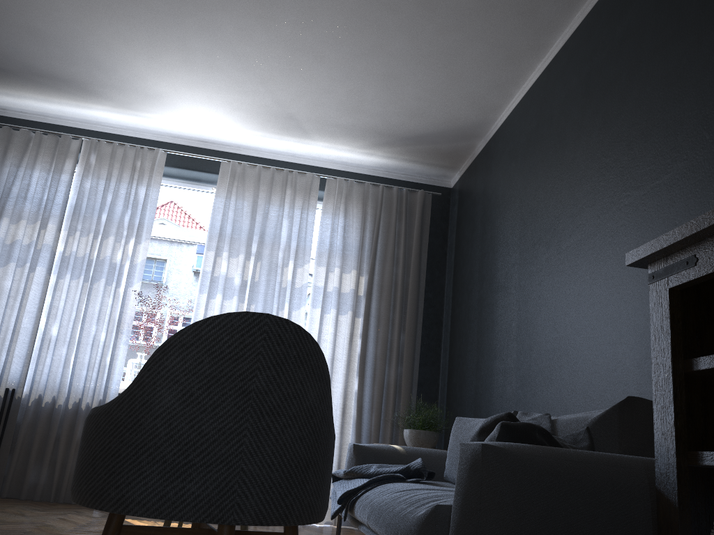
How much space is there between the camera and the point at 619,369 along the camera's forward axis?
2603 millimetres

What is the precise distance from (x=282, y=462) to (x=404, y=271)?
382 cm

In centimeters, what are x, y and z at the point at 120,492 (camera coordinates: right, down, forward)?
(-51, 46, 132)

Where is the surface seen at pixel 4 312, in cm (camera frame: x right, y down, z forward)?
(-262, 26, 459)

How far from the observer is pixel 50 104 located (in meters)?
5.00

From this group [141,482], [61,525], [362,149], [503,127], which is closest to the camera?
[141,482]

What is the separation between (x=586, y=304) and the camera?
2.95 m

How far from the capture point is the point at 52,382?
14.8 ft

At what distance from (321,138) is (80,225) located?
2.04 m

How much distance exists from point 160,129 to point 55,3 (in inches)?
59.6

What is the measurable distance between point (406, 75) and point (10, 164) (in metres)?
3.18

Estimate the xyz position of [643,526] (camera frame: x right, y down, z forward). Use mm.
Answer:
(754, 657, 1625)

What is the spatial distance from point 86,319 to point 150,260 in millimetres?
819

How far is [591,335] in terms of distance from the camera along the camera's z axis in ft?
9.39

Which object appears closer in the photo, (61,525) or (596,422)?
(596,422)

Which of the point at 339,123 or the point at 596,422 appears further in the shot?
the point at 339,123

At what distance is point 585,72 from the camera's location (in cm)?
330

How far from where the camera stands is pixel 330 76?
14.0 feet

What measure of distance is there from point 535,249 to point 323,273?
1966 mm

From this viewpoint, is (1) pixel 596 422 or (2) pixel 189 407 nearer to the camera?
(2) pixel 189 407

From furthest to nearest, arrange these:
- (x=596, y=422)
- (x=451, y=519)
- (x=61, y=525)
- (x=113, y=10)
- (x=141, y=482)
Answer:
(x=113, y=10), (x=61, y=525), (x=596, y=422), (x=451, y=519), (x=141, y=482)

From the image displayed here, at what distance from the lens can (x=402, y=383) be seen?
490 cm

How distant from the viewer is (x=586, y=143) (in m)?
3.18
